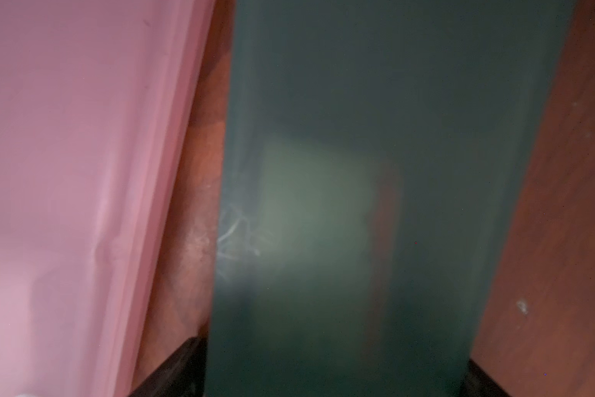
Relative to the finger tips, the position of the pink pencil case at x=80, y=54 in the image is higher.
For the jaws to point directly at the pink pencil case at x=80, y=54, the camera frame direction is up.
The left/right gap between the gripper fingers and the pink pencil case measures 6.9 cm left.
